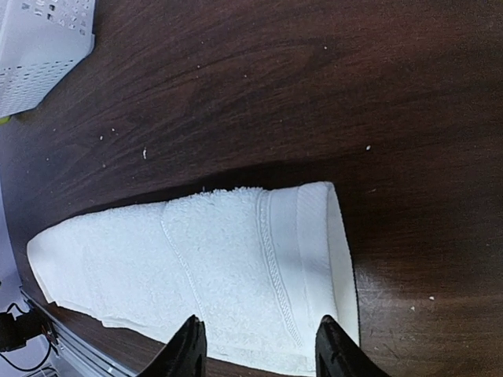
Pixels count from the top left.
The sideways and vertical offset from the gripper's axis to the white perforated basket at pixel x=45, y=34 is 17.8 cm left and 14.4 cm up.
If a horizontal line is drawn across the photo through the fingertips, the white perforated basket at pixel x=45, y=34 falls above it.
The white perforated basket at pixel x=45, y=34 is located 26.1 cm from the end effector's fingertips.
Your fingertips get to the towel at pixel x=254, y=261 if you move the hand 0.2 cm left, 0.4 cm up and 3.8 cm forward.
